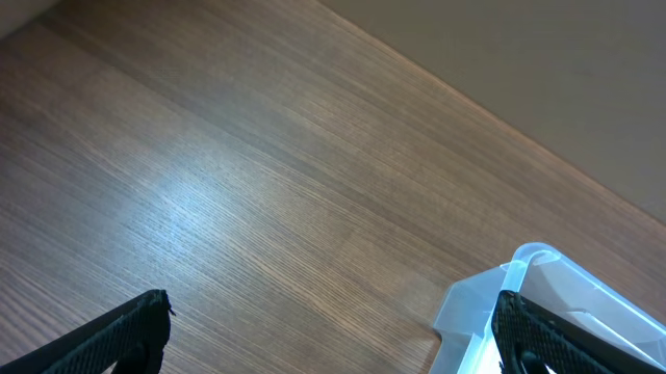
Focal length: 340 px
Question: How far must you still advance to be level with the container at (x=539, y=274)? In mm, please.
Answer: approximately 172 millimetres

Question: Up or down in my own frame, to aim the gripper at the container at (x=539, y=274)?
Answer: down

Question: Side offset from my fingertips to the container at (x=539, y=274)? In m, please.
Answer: right: 0.189 metres

